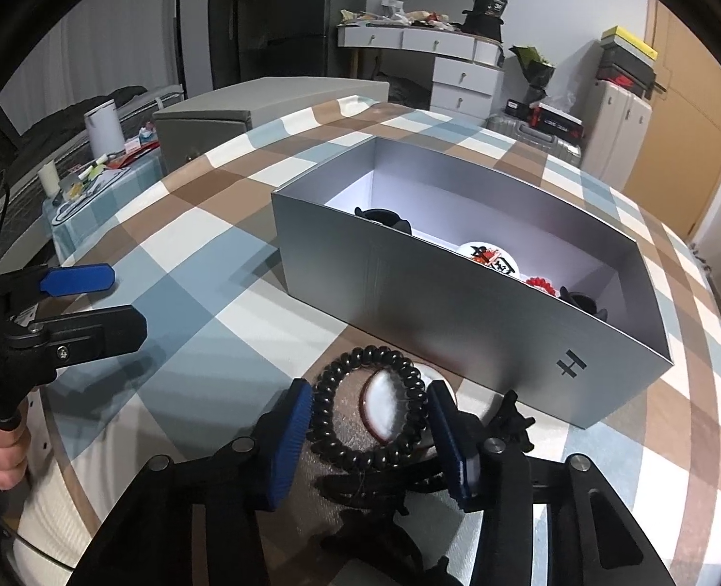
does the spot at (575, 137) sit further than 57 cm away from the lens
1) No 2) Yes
2)
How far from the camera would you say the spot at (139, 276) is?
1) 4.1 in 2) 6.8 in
2)
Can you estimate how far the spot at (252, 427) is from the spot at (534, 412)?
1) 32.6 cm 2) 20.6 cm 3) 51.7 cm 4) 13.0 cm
4)
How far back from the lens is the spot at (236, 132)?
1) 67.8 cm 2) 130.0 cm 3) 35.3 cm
3)
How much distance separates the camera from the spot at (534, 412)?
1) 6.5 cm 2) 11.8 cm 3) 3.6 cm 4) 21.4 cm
2)
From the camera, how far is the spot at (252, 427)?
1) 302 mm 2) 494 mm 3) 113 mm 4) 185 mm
3)
